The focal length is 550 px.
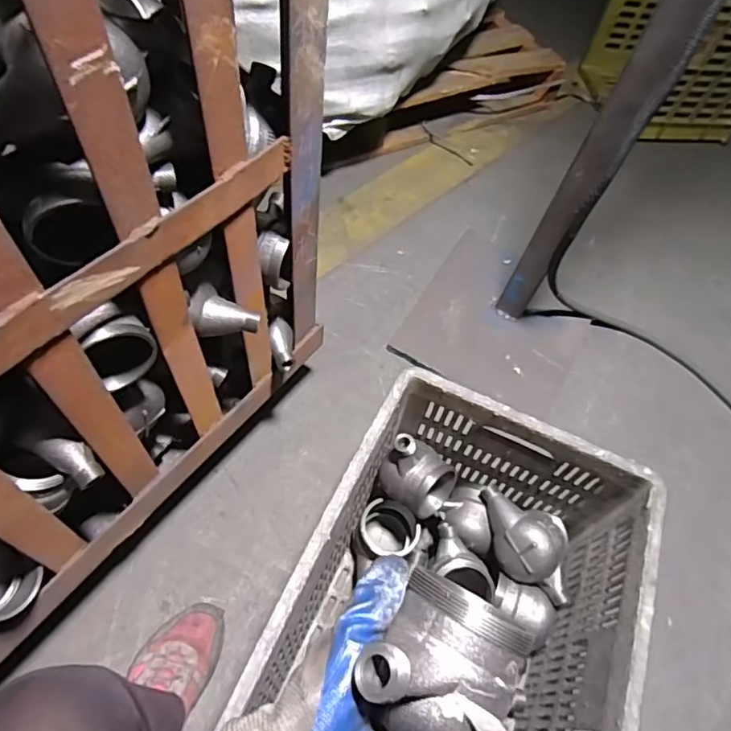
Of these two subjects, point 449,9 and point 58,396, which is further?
point 449,9

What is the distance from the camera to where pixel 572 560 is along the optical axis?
736 millimetres

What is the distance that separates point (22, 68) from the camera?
0.35 m

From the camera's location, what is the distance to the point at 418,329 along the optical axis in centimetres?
99.5

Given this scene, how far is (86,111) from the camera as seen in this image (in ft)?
1.09

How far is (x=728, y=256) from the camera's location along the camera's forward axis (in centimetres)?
124.0

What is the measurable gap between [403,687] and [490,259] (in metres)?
0.94

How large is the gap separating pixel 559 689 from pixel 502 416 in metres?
0.31

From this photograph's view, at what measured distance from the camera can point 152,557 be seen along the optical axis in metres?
0.76

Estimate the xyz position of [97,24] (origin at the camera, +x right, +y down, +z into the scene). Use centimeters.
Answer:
(-15.2, -19.4, 30.8)

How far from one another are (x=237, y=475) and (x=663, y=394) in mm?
763

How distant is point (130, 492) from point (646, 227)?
3.798ft

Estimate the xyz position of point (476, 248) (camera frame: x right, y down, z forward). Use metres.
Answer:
(0.229, -0.243, 1.124)

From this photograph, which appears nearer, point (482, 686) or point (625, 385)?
point (482, 686)

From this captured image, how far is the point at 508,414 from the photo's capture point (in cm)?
63.1

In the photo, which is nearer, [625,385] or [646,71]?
[646,71]

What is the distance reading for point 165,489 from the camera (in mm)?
689

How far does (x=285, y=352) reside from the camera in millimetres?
744

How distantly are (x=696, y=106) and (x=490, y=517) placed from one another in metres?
1.20

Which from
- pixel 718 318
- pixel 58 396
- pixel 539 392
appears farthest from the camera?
pixel 718 318

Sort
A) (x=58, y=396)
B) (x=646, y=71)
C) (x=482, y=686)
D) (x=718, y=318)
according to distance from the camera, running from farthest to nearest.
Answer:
(x=718, y=318), (x=646, y=71), (x=58, y=396), (x=482, y=686)

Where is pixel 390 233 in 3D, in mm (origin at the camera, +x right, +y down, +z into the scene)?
(53, -280, 1155)

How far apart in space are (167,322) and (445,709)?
1.302ft
